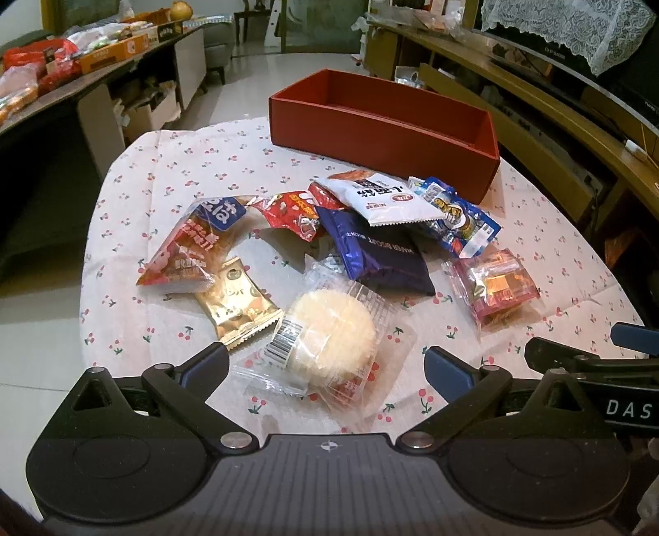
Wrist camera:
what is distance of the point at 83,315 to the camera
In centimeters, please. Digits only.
20.4
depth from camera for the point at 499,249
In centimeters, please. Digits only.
29.7
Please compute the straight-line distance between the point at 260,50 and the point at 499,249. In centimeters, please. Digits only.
282.2
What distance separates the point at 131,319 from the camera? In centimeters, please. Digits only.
20.9
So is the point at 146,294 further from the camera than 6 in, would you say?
yes
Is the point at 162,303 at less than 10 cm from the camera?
no
